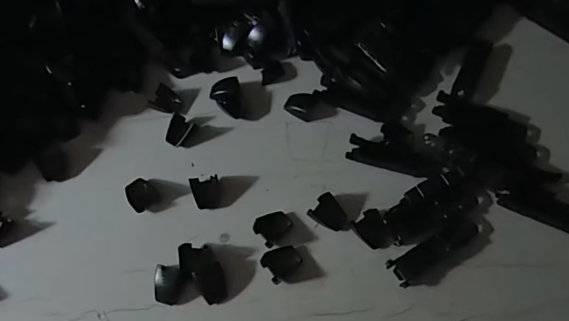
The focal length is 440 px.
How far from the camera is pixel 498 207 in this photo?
11.82 inches

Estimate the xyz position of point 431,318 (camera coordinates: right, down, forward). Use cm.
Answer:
(8.8, 9.5, 27.0)

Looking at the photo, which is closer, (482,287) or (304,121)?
(482,287)

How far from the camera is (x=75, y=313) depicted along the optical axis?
271mm

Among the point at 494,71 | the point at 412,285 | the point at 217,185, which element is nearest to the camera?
the point at 412,285

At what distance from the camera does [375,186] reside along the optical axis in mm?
310

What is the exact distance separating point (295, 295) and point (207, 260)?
5.9cm

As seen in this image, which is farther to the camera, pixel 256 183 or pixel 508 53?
pixel 508 53

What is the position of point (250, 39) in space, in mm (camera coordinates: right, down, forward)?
(-27, -96, 352)

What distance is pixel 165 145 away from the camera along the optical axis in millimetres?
319

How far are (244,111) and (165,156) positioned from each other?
0.068 metres

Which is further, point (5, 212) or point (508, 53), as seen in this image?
point (508, 53)

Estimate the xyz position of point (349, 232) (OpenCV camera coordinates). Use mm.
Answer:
(42, 47, 291)

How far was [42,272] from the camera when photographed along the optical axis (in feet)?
0.922

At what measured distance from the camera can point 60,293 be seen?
27.7cm

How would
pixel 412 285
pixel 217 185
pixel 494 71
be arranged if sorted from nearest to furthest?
pixel 412 285 < pixel 217 185 < pixel 494 71

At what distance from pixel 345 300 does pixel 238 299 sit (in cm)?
6.6

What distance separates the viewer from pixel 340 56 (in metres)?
0.350

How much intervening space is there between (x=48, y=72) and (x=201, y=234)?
0.163 metres

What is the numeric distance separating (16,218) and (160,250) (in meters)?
0.104

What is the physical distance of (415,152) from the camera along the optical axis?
1.035ft

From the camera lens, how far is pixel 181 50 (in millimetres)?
348

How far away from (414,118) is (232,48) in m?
0.152
